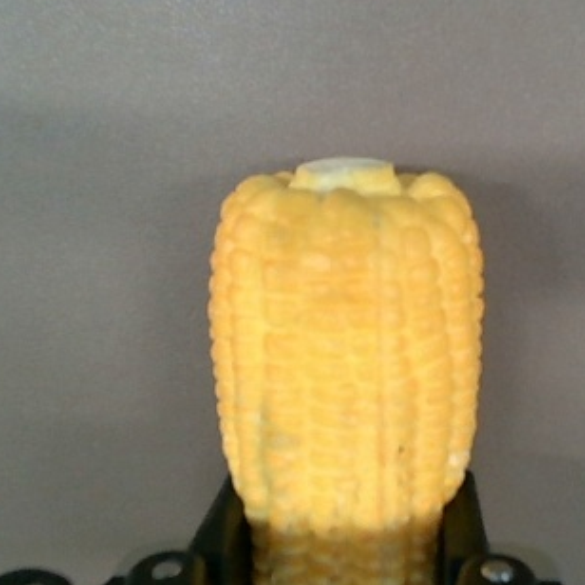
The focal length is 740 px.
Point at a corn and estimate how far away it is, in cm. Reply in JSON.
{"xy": [346, 285], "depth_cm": 11.7}
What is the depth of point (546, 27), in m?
0.151
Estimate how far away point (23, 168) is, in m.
0.161
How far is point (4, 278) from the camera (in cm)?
16.7
